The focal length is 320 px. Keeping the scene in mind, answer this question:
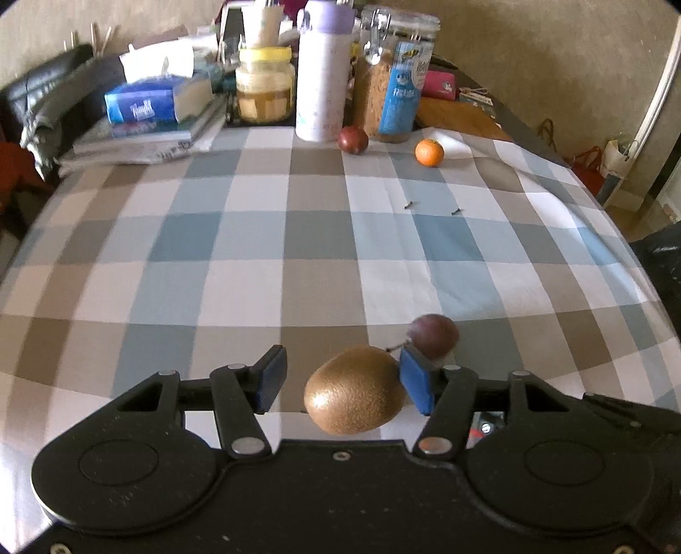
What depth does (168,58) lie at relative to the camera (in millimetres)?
353

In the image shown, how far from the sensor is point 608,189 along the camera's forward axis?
5.478ft

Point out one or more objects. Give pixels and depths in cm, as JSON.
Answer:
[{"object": "kiwi", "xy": [353, 390], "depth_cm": 14.7}, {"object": "checked tablecloth", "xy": [298, 239], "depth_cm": 28.7}]

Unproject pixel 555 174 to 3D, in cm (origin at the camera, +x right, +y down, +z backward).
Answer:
(38.4, -18.7, -46.0)

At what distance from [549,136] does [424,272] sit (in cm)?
198.4

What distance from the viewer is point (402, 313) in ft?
0.820

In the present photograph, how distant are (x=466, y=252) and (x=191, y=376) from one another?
0.884ft

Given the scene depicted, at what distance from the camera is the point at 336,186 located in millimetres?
344

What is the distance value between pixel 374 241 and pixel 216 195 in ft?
0.579

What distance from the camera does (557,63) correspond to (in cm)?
117.0

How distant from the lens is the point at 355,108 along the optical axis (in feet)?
1.315

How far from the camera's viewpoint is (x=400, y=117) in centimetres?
39.0

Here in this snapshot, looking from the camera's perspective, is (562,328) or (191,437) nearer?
(191,437)

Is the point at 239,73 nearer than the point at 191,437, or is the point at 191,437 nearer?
the point at 191,437

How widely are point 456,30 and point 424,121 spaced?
1.220m

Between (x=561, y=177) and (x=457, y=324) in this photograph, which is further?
(x=561, y=177)

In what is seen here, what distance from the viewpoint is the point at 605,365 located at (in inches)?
9.11

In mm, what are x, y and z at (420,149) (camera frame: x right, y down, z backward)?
(101, -168, -384)
